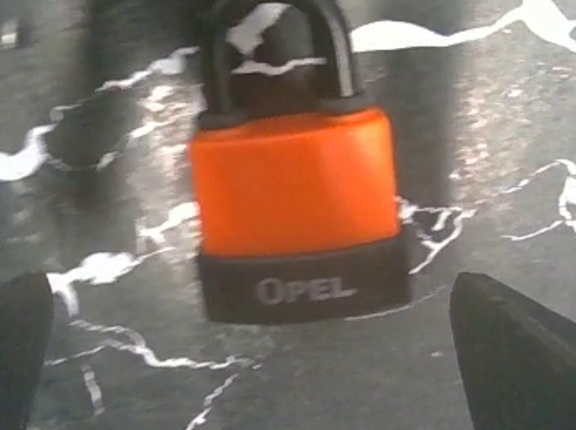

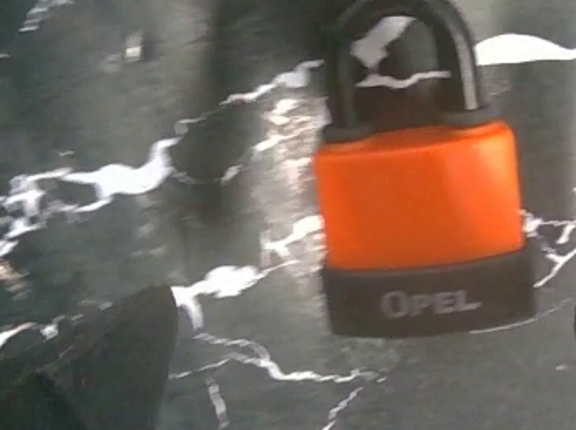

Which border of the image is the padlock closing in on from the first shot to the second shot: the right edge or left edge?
Right edge
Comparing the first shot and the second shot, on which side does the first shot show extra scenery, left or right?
Right
